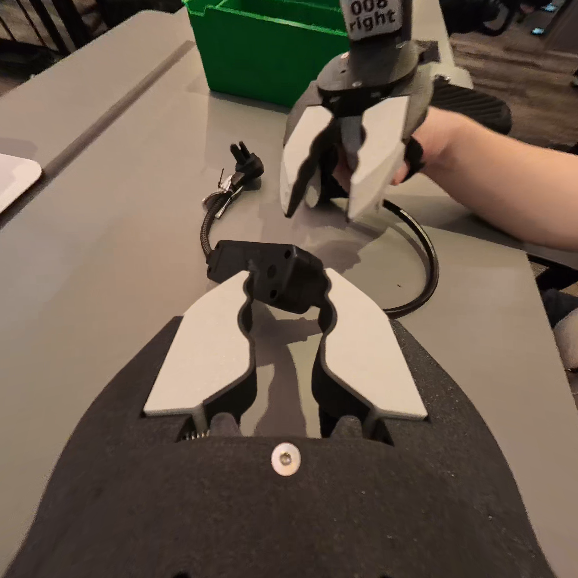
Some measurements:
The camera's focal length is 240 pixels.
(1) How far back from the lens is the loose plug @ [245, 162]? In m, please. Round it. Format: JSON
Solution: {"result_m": 0.29}
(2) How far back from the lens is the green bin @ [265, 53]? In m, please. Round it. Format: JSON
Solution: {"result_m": 0.35}
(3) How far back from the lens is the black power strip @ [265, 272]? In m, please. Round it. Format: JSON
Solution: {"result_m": 0.14}
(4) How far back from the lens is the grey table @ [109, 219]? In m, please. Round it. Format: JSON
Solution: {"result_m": 0.27}
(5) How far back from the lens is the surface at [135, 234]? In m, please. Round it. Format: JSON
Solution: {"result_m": 0.26}
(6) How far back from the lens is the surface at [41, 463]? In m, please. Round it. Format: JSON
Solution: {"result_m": 0.17}
